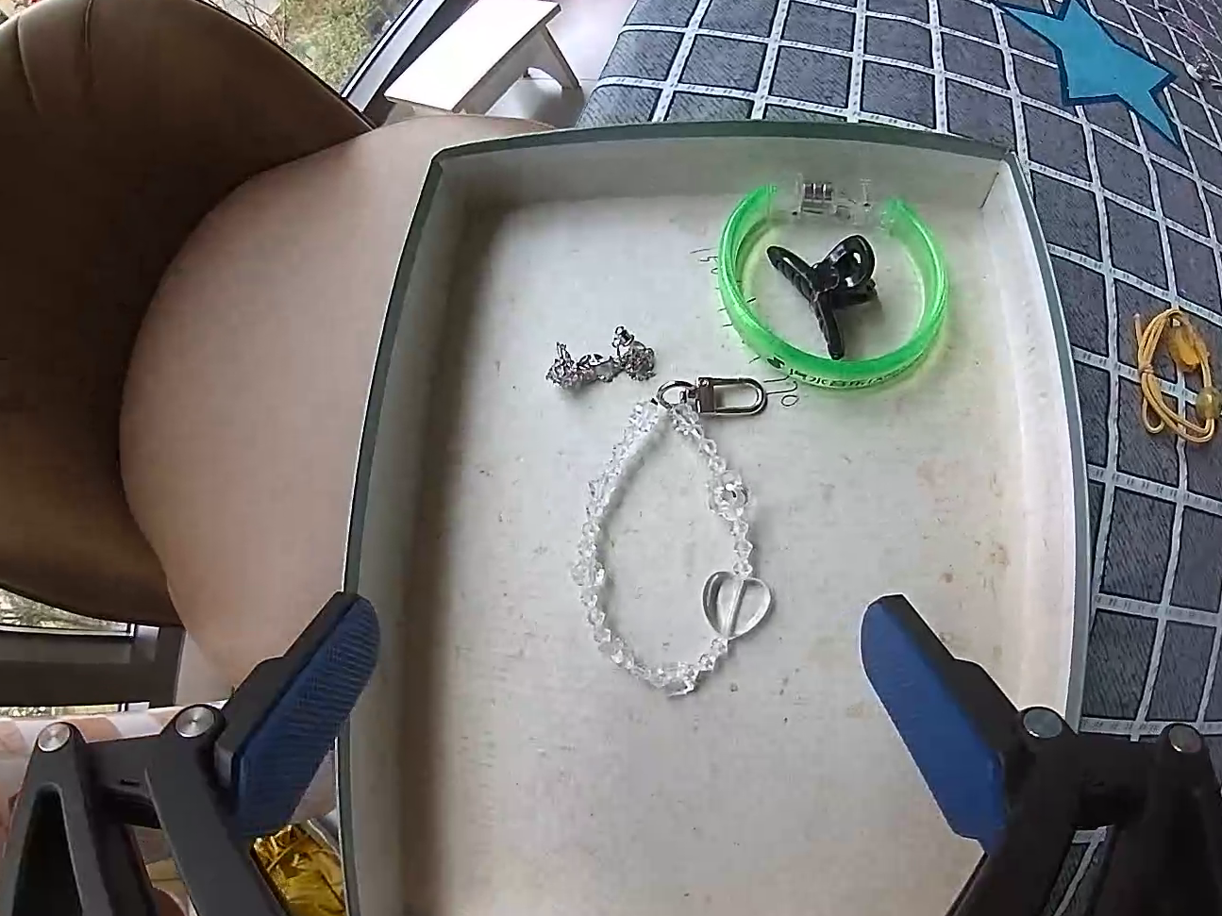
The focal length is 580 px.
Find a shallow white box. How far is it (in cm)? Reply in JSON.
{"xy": [741, 843], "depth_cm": 14.3}
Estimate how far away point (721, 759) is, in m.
0.151
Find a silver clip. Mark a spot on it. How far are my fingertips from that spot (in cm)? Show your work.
Where the fingertips would meet: pixel (617, 582), depth ≈ 13.1 cm
Silver clip: pixel (704, 392), depth ≈ 17.9 cm
Ahead = object depth - fingertip depth = 17.9 - 13.1 = 4.8 cm
Right of the fingertips ≈ 2.7 cm
Down from the fingertips ≈ -4.6 cm
Straight-line distance = sqrt(ahead^2 + right^2 + down^2) = sqrt(4.8^2 + 2.7^2 + (-4.6)^2) = 7.2 cm
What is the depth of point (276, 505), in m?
0.346
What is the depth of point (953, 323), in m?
0.172
